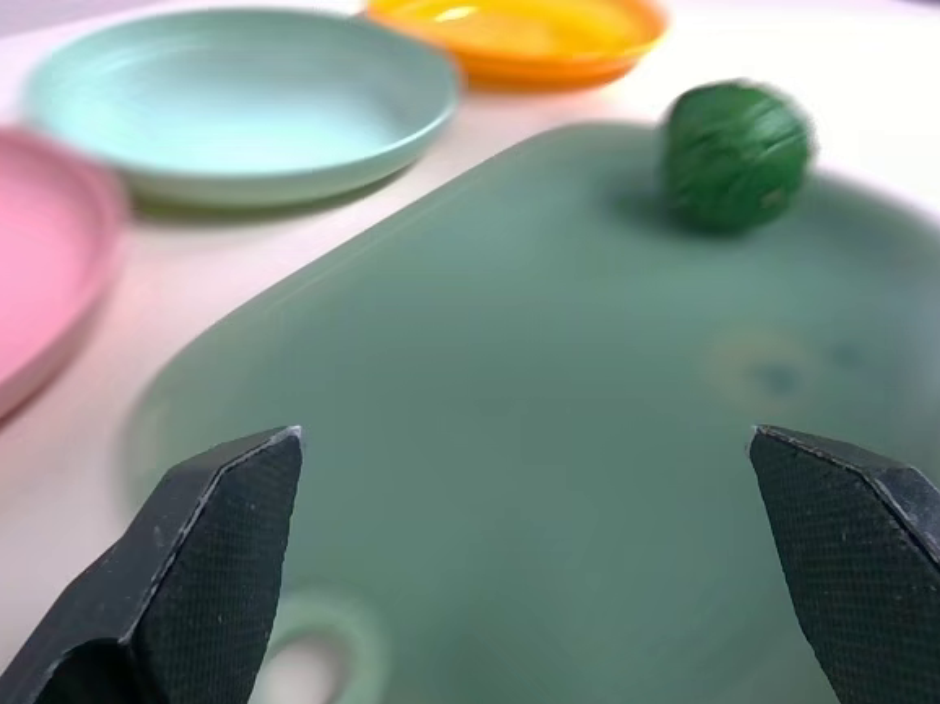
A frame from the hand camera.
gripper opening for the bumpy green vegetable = 2 inches
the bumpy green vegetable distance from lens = 9 inches
